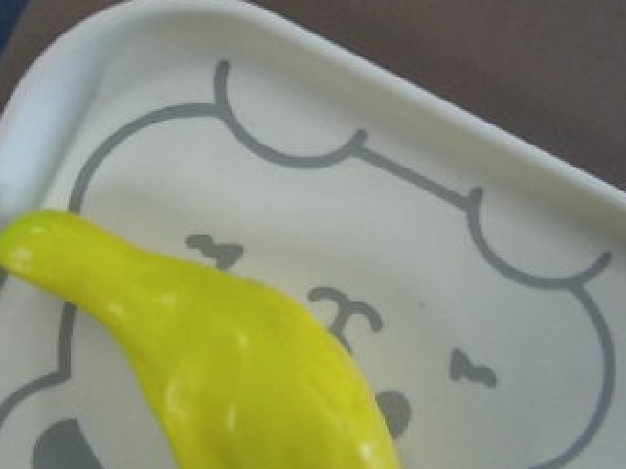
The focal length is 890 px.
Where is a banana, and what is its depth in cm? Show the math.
Position in the image: (265, 406)
Opposite edges: (167, 432), (318, 323)
Span in pixels = sqrt((318 - 167)^2 + (432 - 323)^2) = 186 px
True span: about 3.1 cm
Distance from the camera = focal length * true span / span in pixels = 890 * 3.1 / 186 = 14.8 cm
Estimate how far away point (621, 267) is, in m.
0.177
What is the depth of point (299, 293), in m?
0.173
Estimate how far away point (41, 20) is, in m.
0.168
